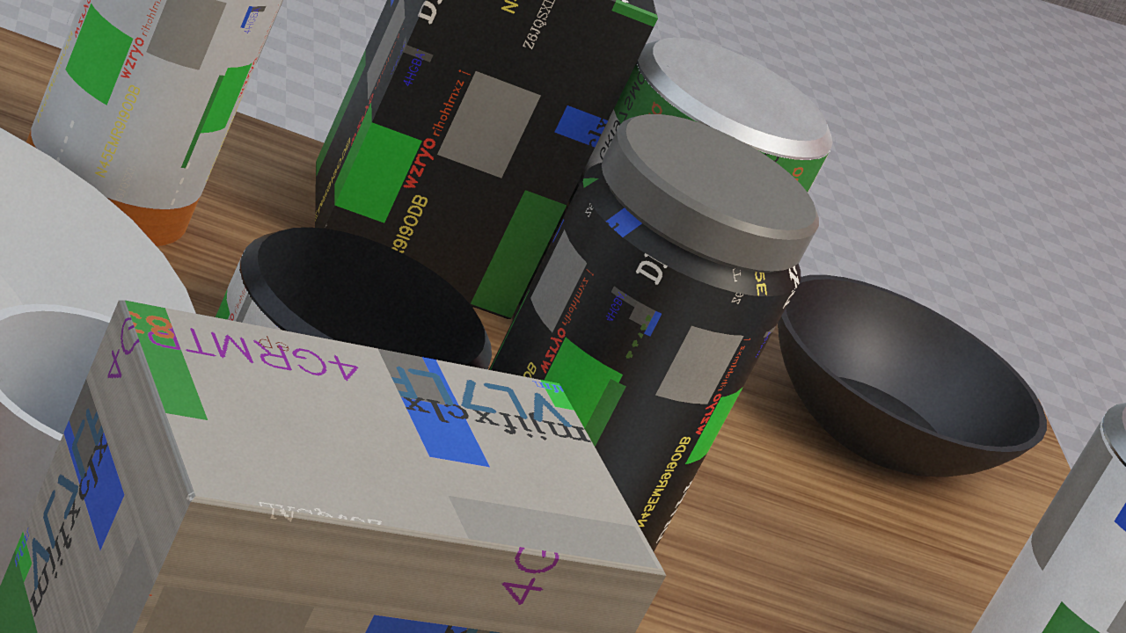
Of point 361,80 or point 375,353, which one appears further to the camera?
point 361,80

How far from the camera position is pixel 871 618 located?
0.896 m

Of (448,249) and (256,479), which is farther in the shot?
(448,249)

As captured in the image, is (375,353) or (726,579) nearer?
(375,353)

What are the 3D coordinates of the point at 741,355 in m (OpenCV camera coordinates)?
(0.052, 0.012, 0.808)

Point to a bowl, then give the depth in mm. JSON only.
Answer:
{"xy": [903, 381], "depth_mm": 1047}

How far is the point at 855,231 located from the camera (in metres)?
2.962

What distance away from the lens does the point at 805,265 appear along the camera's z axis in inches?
111.03

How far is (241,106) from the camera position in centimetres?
256.7

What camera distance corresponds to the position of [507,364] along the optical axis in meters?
0.827

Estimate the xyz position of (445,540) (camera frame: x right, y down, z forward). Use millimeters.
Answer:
(-22, 41, 503)

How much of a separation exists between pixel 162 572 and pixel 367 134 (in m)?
0.458

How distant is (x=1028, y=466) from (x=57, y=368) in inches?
18.61

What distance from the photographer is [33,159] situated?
0.877 m

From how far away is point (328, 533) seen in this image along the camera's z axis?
1.616 feet

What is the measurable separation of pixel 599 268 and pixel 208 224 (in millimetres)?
192

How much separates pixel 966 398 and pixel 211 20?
1.122 feet

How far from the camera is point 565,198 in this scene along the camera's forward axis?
3.107 ft
